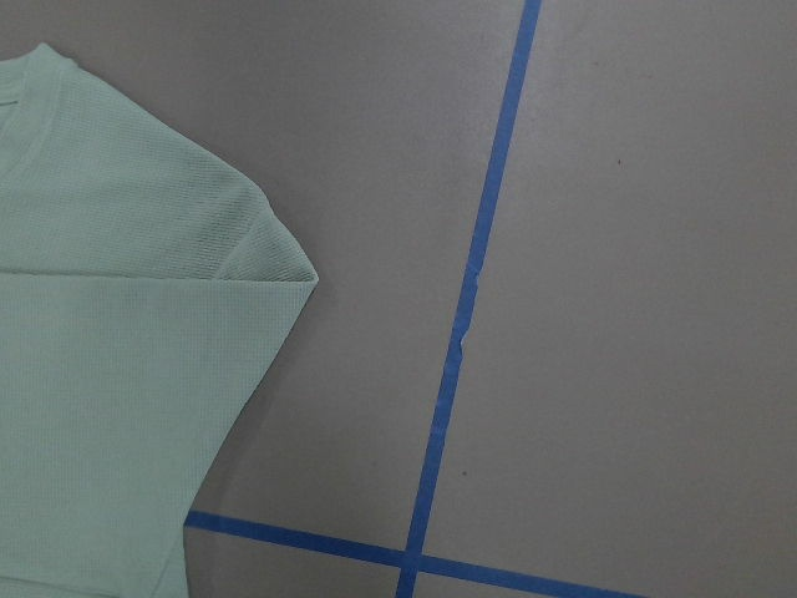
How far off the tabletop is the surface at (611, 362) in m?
0.000
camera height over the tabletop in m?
0.348
